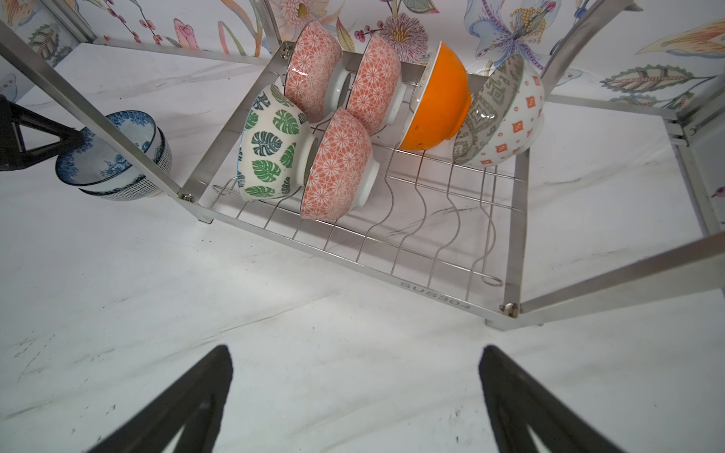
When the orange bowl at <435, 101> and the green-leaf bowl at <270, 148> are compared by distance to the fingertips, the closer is the green-leaf bowl.
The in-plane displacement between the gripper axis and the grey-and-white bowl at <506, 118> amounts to 14.1cm to the right and 6.0cm up.
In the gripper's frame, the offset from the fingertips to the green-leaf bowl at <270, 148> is 7.9cm to the left, 3.6cm up and 17.3cm forward.
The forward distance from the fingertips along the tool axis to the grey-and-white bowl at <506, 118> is 18.9cm.
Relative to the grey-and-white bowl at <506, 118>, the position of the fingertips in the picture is lower.
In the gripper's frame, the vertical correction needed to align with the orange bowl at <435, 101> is 7.1cm up.
